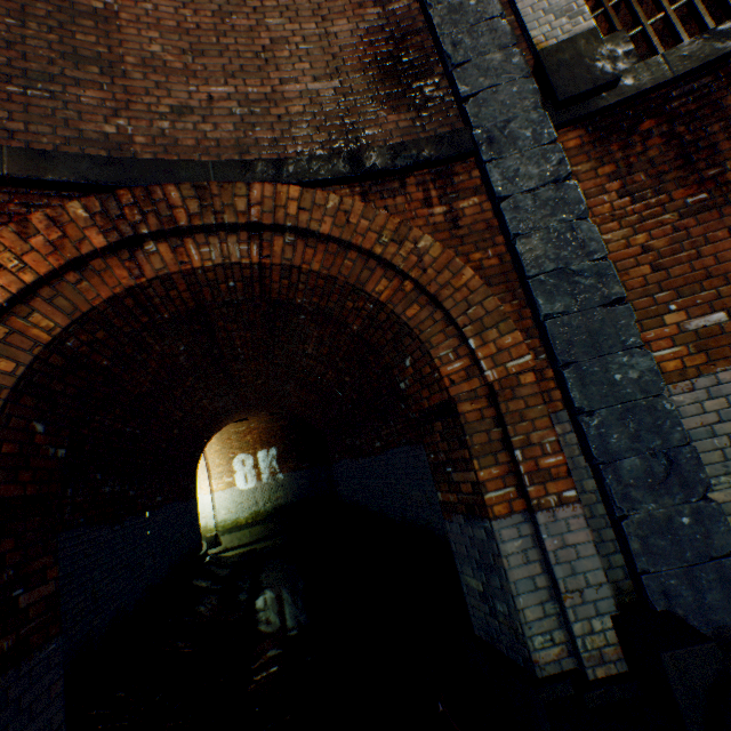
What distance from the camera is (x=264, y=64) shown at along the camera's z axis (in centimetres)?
376

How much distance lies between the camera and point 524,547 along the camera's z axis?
9.26ft

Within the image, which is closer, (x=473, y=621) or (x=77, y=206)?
(x=77, y=206)

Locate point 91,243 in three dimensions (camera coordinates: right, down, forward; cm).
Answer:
(-200, -89, 268)

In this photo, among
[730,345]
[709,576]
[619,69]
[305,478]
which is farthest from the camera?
[305,478]

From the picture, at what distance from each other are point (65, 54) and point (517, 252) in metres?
4.28

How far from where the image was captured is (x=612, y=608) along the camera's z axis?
8.44 feet

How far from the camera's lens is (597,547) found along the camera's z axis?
2.76 meters

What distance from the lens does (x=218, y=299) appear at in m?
3.68

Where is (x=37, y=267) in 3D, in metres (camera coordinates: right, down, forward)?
(-2.24, -0.67, 2.49)

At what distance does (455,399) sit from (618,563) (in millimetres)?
1682

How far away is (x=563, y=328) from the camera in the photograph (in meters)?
2.93

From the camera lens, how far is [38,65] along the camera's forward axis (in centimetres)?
306

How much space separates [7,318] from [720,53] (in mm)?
5895

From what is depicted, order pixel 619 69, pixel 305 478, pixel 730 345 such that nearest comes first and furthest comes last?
pixel 730 345, pixel 619 69, pixel 305 478

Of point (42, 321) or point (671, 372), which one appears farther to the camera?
point (671, 372)

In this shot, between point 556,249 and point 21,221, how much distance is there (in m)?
4.02

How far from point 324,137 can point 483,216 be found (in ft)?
5.71

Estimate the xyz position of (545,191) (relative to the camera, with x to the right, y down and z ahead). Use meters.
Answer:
(1.57, -1.52, 3.18)

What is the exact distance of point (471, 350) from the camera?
3070 millimetres

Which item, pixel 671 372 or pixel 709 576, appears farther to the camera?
pixel 671 372

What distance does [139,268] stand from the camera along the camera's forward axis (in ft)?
9.46

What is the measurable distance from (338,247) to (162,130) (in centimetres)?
188
